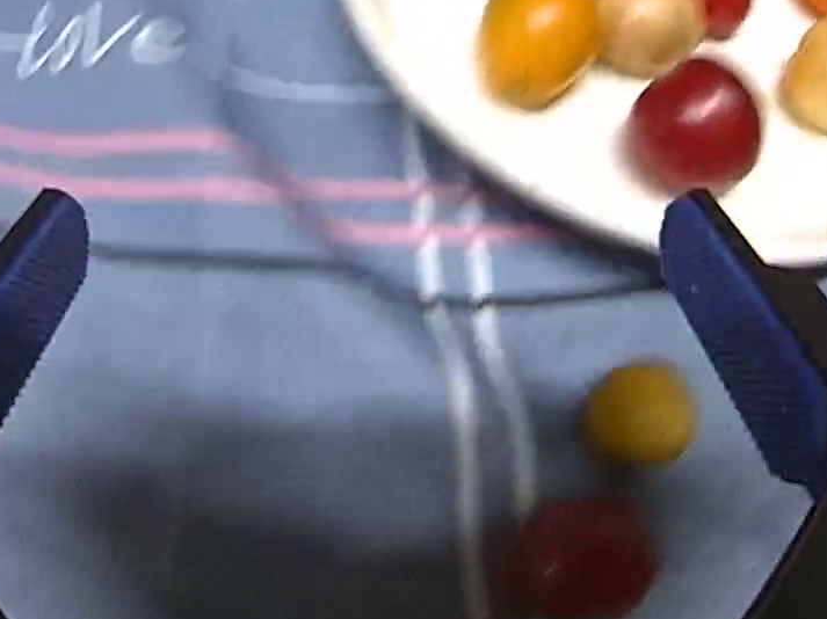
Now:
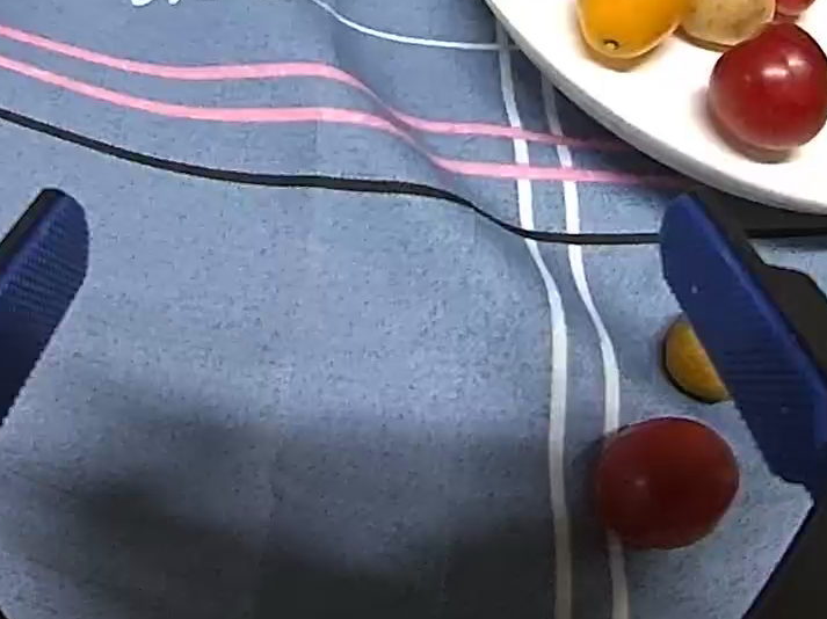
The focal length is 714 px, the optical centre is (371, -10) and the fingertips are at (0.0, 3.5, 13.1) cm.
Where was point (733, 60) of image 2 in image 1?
[653, 97]
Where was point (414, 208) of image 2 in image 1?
[305, 285]
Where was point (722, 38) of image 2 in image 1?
[645, 66]
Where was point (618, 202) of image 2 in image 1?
[531, 260]
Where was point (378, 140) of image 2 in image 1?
[267, 213]
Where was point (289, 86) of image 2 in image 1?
[177, 154]
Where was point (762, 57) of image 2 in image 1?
[683, 94]
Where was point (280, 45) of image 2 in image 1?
[168, 109]
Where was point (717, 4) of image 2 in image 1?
[636, 31]
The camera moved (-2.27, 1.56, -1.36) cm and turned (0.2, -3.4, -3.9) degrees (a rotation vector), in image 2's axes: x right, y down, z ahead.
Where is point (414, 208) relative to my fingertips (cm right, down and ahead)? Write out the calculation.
In image 1: (305, 285)
Lens distortion: too large to triangulate
Estimated depth ~ 18.1 cm
Right of the camera ~ 1.1 cm
Down from the camera ~ 5.7 cm
From the fingertips = (right, down, depth) - fingertips = (1.1, 5.7, 18.1) - (0.0, 3.5, 13.1) = (1.1, 2.2, 5.0) cm
Between the fingers? no
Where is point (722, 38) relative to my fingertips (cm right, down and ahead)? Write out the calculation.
In image 1: (645, 66)
Lens distortion: significant, but it mostly cancels in the depth
With the camera's turn undone = (645, 66) rotated by (-0.2, 3.4, 3.9) degrees = (689, 91)
Parallax in y = 91 - 38 = 53 px
Pixels from centre = 91 - (-10) = 101 px
Depth = (focal length * move down - pixels from centre * move ahead) / parallax = (714 * 1.56 - 101 * (-1.36)) / 53 = (1113.84 - (-137.36)) / 53 = 1251.2 / 53 = 23.6 cm
Right of the camera ~ 12.7 cm
Down from the camera ~ 1.8 cm
From the fingertips = (right, down, depth) - fingertips = (12.7, 1.8, 23.6) - (0.0, 3.5, 13.1) = (12.7, -1.7, 10.5) cm
Between the fingers? no
